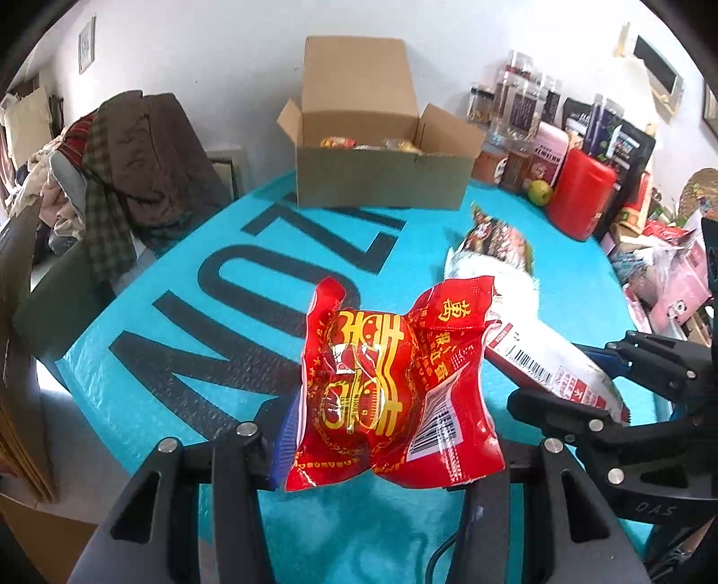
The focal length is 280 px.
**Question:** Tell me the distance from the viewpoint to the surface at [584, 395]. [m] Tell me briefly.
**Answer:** 0.099 metres, roughly.

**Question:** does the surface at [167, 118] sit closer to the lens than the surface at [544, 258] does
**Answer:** no

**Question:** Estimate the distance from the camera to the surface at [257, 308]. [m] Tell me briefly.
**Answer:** The camera is 0.226 metres from the surface at [257, 308].

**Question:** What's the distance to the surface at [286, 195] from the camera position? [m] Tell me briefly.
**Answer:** That's 0.354 metres.

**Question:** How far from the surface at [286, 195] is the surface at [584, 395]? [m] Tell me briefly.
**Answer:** It's about 0.387 metres.

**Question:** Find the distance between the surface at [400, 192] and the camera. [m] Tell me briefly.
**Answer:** Its depth is about 0.332 metres.

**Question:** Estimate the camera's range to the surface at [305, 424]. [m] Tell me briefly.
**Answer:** Looks like 0.085 metres.

